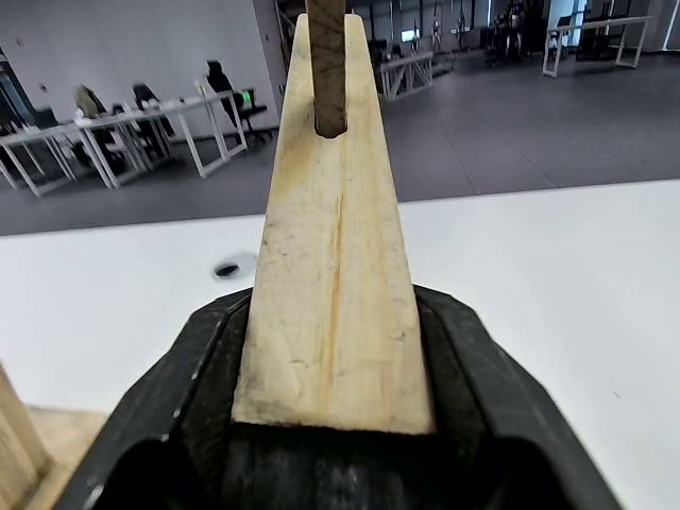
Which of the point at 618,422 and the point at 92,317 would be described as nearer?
the point at 618,422

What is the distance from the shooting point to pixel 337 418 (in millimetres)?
62

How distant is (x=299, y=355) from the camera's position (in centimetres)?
6.9

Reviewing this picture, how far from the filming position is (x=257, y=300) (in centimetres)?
7.8

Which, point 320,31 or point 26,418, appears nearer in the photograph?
point 320,31

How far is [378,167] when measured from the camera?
0.329 feet

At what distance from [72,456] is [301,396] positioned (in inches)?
8.10

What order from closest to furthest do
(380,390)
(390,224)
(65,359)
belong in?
(380,390) < (390,224) < (65,359)

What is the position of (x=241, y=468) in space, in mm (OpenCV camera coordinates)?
(-18, 37, 62)

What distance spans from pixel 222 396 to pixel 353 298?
3.4 cm

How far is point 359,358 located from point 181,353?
0.113 feet

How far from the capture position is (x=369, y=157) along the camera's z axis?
4.03 inches

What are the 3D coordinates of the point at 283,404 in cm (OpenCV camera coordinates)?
(-1.1, 2.6, 6.4)

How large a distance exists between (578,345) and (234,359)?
9.17 inches

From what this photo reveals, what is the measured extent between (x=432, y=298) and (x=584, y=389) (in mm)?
178

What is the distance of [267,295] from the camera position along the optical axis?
7.8cm

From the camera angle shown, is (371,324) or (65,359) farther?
(65,359)

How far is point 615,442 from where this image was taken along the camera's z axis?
16.3 centimetres

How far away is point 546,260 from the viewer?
0.944 ft

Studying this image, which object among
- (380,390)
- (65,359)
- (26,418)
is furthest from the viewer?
(65,359)

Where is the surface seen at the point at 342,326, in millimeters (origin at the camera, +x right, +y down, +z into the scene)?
(1, 11, 71)

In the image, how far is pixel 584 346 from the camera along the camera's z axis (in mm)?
211

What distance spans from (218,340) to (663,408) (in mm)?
235
